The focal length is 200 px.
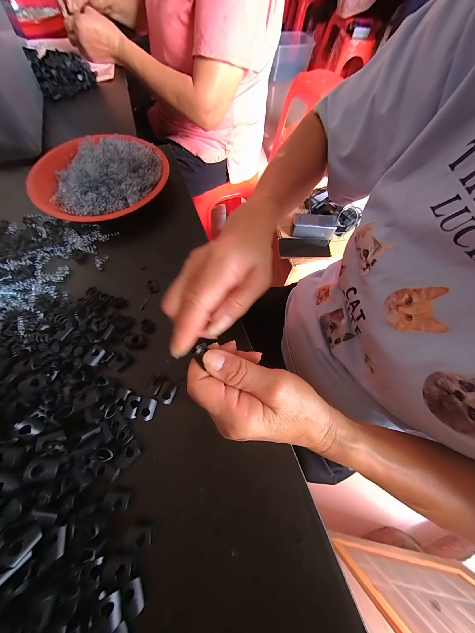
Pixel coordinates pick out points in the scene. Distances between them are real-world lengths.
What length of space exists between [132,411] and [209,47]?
0.721 meters

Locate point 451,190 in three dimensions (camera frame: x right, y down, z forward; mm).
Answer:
(166, -98, 157)

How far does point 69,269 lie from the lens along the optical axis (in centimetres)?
26.5

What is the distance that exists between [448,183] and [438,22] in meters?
0.117

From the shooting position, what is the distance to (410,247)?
0.582 feet

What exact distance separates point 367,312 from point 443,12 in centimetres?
23.0

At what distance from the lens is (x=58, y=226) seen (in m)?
0.283

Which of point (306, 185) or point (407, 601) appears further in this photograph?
point (407, 601)

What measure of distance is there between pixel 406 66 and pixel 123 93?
65.0 centimetres

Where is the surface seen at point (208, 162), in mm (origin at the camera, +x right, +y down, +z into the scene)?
(-94, -500, 657)

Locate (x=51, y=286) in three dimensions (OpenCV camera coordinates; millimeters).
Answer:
(-230, -37, 250)

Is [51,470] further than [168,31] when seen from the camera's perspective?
No

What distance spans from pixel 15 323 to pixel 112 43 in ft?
2.398

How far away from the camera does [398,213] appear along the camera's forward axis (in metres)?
0.185

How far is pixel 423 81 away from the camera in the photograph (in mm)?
162

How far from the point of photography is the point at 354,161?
23.1 cm

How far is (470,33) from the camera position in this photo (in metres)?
0.135

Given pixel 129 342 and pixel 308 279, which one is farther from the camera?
pixel 308 279

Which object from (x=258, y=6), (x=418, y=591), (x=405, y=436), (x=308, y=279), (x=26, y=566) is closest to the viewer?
(x=26, y=566)

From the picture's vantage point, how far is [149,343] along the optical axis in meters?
0.237

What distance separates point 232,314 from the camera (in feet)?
0.562

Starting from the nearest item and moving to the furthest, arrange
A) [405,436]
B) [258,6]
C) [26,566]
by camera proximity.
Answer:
1. [26,566]
2. [405,436]
3. [258,6]

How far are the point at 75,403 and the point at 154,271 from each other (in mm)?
170
